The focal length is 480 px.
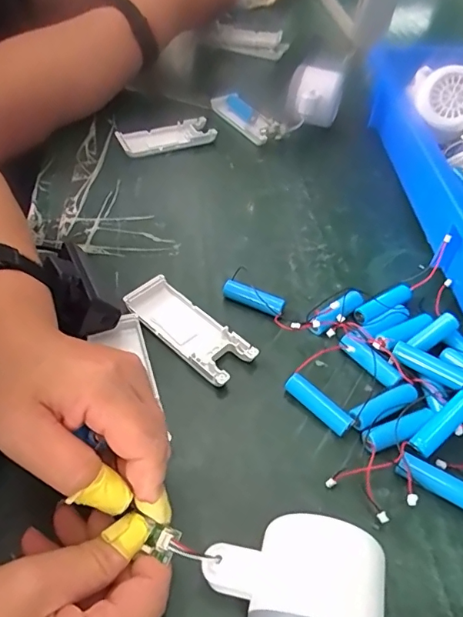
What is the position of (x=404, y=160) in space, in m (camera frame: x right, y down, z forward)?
(0.167, -0.143, 0.459)

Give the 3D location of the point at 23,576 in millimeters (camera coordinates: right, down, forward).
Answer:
(-83, 107, 189)

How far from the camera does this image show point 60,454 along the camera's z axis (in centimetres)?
21.4

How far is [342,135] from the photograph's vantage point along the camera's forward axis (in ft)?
1.821

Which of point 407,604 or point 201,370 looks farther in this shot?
point 201,370

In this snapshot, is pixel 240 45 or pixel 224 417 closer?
pixel 224 417

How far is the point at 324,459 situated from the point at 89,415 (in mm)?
153

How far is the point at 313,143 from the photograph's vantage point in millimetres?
545

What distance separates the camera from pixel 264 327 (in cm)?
36.6

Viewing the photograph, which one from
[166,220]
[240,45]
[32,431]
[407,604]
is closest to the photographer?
[32,431]

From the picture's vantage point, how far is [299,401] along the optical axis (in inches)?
12.65

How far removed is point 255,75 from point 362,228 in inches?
17.17

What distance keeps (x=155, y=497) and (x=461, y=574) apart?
17.4 centimetres

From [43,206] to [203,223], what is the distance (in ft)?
0.497

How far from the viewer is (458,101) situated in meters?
0.426

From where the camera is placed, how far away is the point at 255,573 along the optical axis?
0.752 feet

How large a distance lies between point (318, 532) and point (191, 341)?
0.165m

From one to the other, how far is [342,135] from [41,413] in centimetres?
47.1

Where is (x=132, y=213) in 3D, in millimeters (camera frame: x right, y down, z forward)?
(-92, -89, 445)

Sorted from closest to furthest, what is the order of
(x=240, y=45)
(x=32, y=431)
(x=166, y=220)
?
(x=32, y=431) → (x=166, y=220) → (x=240, y=45)

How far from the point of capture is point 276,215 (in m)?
0.456

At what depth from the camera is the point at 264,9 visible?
2.590ft
